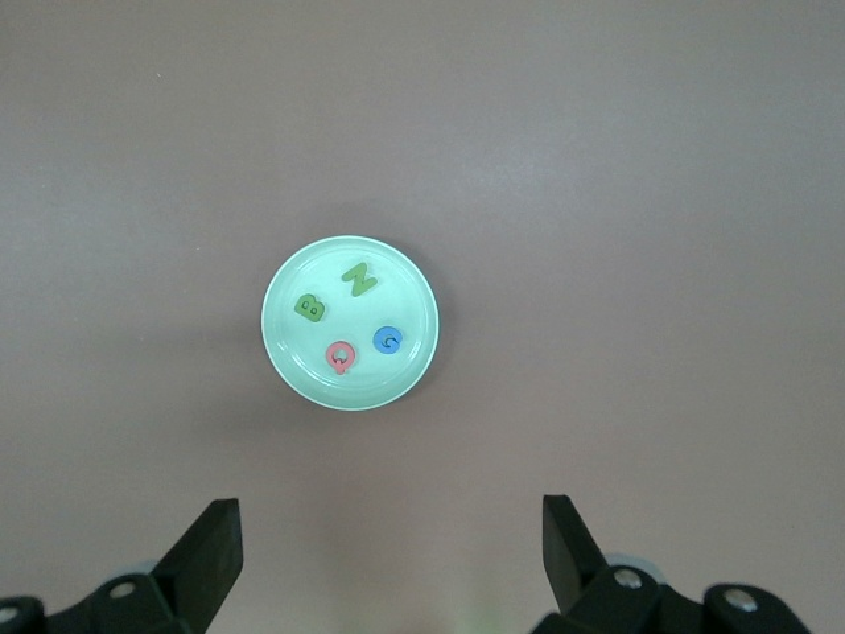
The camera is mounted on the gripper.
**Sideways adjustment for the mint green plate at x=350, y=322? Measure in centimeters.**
7.2 to the left

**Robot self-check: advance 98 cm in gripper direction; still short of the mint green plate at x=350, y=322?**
nope

